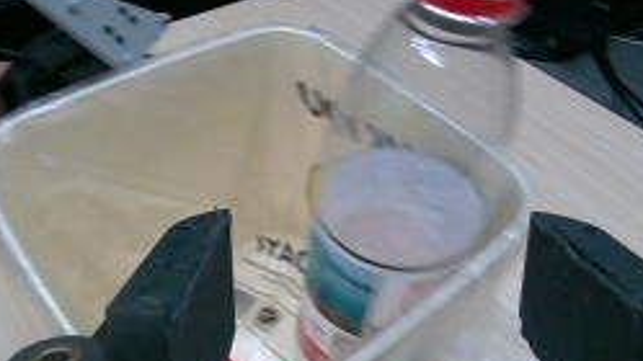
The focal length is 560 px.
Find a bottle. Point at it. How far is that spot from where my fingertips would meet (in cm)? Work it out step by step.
Where the fingertips would meet: at (374, 246), depth ≈ 11.2 cm
Bottle: at (396, 194), depth ≈ 17.3 cm
Ahead = object depth − fingertip depth = 17.3 − 11.2 = 6.1 cm
Right of the fingertips ≈ 1.2 cm
Down from the fingertips ≈ -1.2 cm
Straight-line distance = √(ahead² + right² + down²) = √(6.1² + 1.2² + (-1.2)²) = 6.3 cm
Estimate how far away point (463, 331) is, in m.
0.21
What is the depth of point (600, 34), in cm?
171.9
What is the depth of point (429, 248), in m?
0.18
